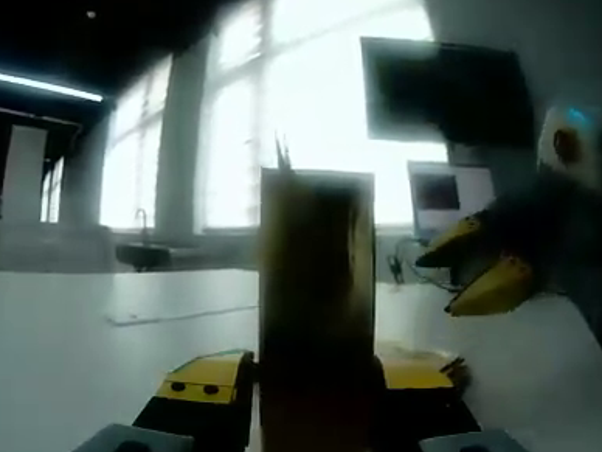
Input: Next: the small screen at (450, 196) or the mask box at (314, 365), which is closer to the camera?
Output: the mask box
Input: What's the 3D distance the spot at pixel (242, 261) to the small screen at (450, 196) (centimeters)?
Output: The distance is about 133.9 cm.
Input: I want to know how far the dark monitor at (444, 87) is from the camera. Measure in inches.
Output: 41.3 in or so.
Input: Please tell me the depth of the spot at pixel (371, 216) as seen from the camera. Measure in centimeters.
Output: 10.6 cm from the camera.
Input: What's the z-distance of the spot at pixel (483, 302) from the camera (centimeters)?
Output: 17.2 cm or so.
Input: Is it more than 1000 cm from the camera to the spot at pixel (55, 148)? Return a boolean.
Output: False
